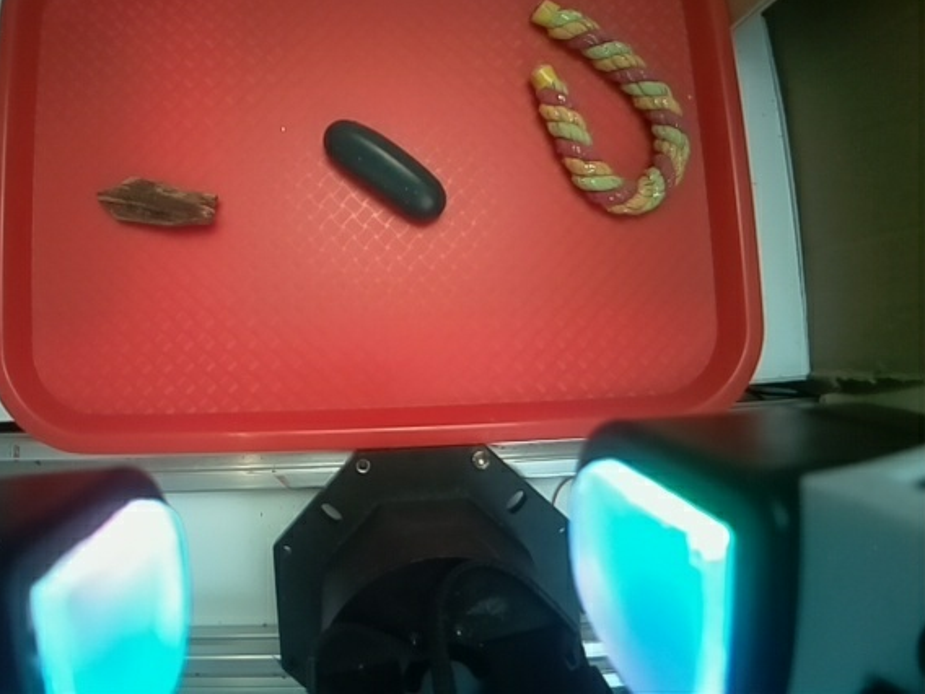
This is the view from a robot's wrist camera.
Q: How wide do my fingers need to spread to hold the wood chip at column 158, row 202? A rough figure will do.
A: About 2 centimeters
Q: Report the depth value at the tray at column 378, row 334. A rough figure will do.
A: About 29 centimeters
